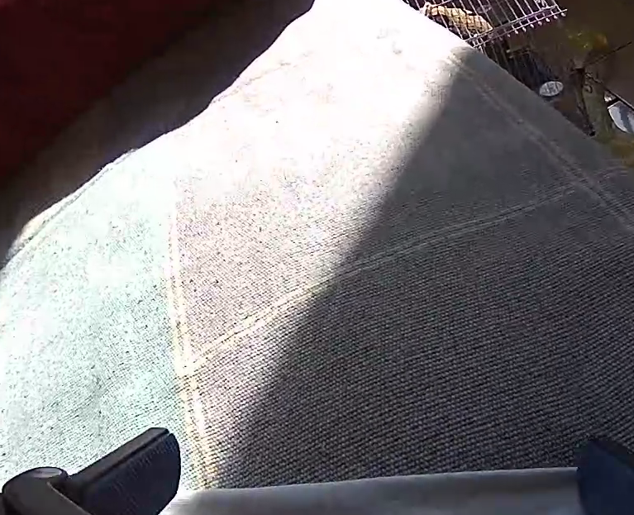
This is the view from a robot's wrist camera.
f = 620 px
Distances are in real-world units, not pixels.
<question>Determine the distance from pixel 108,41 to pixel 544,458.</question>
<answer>440 millimetres.</answer>
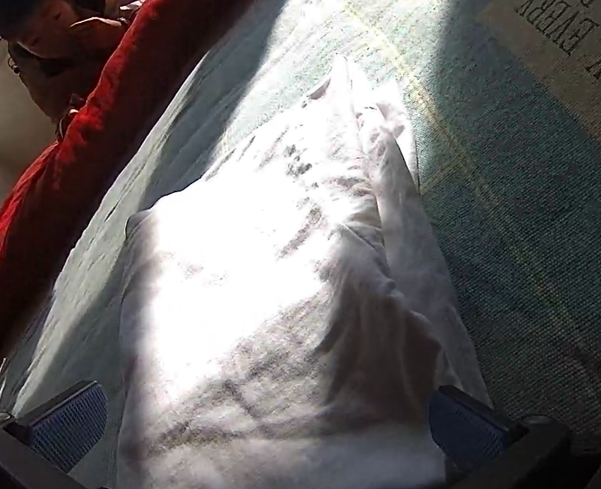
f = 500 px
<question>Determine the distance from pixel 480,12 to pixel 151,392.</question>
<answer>287 millimetres.</answer>
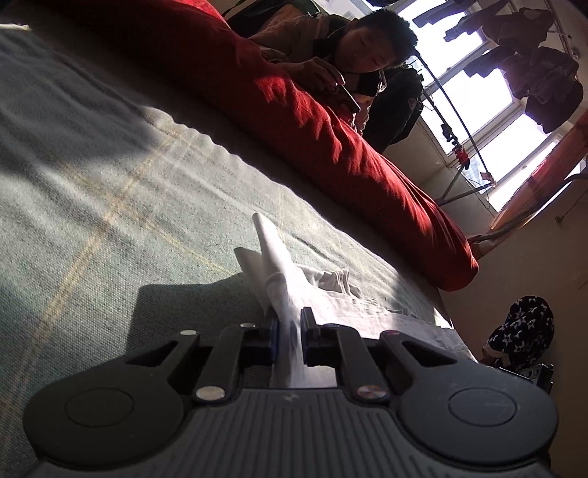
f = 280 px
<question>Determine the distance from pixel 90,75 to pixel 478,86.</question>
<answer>2868 millimetres.</answer>
